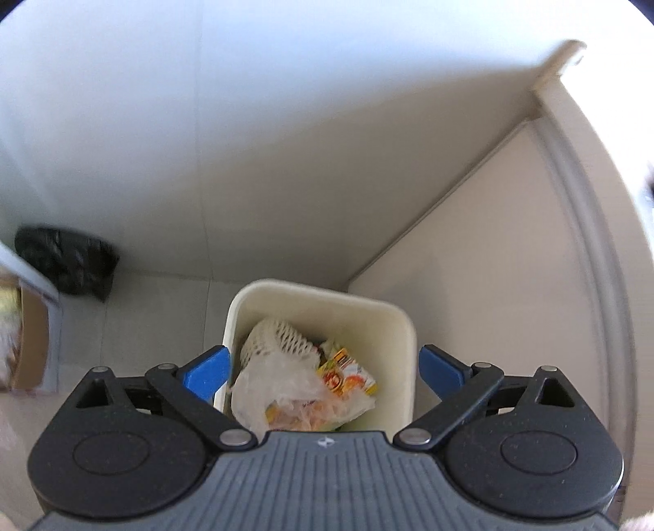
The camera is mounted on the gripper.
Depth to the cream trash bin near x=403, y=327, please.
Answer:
approx. 33 cm
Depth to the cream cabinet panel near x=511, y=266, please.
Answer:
approx. 27 cm
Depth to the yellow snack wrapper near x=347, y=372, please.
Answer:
approx. 34 cm
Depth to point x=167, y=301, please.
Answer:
approx. 67 cm
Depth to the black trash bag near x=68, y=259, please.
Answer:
approx. 47 cm
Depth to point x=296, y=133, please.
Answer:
approx. 29 cm
